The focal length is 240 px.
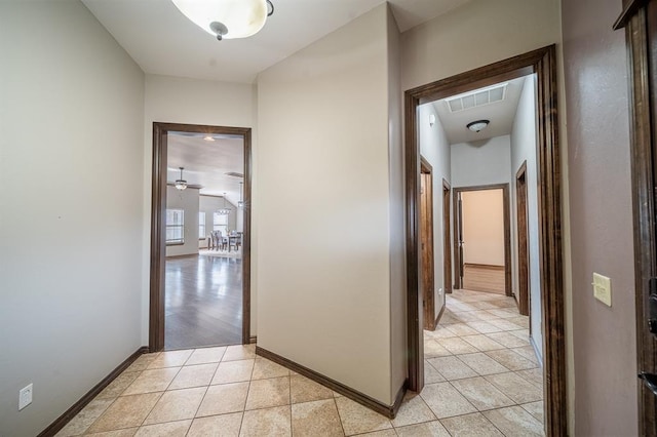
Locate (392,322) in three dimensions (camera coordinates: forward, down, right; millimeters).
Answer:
(1656, 704, 434)

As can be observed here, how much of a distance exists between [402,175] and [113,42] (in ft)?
8.65

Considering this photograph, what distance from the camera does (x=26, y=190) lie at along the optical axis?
1.36 metres

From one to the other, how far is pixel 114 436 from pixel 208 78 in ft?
9.90

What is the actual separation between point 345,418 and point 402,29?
2830 millimetres

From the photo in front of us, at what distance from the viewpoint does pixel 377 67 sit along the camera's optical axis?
5.56 ft

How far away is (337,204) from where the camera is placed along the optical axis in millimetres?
1885

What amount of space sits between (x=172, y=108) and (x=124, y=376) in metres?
2.54

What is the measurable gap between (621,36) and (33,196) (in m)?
2.82

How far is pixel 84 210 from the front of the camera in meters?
1.75

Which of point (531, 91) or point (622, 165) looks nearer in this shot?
point (622, 165)

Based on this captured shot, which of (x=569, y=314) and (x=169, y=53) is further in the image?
(x=169, y=53)

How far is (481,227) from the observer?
777 centimetres

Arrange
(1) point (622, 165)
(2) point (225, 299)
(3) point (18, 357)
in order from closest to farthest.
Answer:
(1) point (622, 165), (3) point (18, 357), (2) point (225, 299)

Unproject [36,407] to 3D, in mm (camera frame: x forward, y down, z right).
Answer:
(1395, 1078, -1663)

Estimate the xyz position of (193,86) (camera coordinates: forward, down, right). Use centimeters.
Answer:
(261, -140, -144)

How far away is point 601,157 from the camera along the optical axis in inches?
40.7

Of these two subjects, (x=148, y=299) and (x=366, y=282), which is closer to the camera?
(x=366, y=282)

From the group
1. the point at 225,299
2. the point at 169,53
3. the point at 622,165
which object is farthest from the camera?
the point at 225,299

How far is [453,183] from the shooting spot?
5.17 m

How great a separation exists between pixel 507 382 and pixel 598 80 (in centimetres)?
215

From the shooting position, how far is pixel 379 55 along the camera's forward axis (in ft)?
5.55

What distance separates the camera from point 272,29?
6.31 feet
